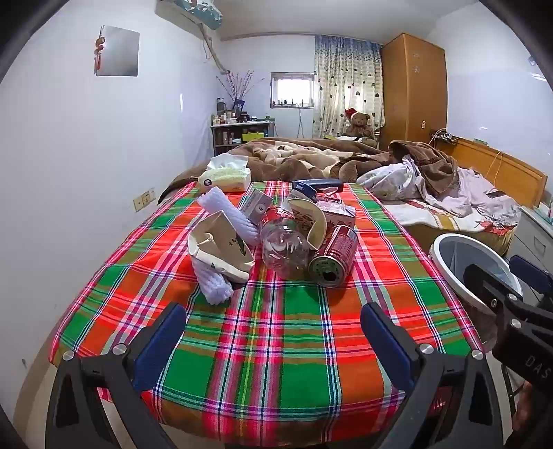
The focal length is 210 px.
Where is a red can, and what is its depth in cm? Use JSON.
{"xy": [334, 256], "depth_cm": 24.2}
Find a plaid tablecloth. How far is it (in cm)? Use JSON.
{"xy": [277, 345], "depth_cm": 19.2}
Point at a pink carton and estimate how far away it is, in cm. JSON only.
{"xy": [337, 211], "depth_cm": 33.6}
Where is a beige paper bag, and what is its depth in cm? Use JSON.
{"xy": [221, 247], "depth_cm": 27.1}
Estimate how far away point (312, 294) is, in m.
0.253
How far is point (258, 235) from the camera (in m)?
0.325
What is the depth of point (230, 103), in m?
2.351
